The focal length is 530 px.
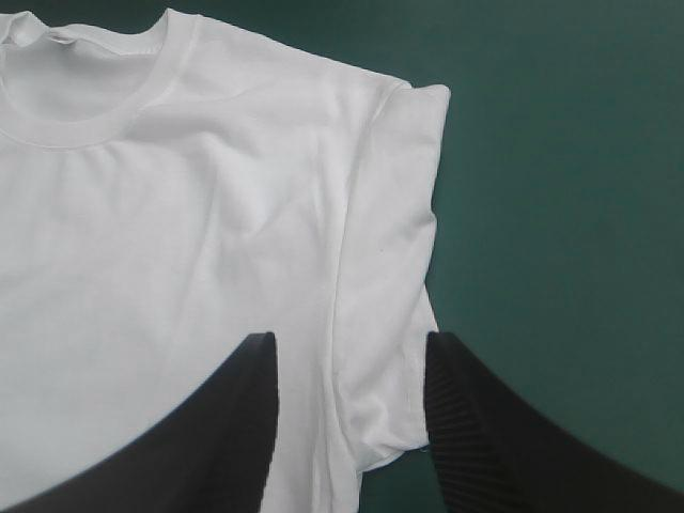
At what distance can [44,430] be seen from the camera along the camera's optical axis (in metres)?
0.292

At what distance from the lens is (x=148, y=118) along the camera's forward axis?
37.4 centimetres

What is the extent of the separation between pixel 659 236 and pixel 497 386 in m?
0.265

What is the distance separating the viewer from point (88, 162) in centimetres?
36.5

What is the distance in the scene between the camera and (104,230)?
342 mm

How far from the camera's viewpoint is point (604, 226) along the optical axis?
1.023 ft

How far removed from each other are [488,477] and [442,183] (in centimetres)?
27.2

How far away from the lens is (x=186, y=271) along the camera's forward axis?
32.3cm

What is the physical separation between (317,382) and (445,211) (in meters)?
0.130

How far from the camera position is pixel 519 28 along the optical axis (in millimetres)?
380

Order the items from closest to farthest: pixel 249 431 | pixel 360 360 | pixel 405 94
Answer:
pixel 249 431 < pixel 360 360 < pixel 405 94

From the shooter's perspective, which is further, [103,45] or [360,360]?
[103,45]

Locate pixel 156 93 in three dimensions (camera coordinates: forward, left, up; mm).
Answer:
(381, 132, 99)

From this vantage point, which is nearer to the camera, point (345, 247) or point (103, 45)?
point (345, 247)

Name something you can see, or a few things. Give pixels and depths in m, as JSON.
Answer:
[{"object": "collar", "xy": [118, 118], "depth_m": 0.378}]

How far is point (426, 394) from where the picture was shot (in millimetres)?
118

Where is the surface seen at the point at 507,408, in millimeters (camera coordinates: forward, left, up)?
(85, -27, -28)
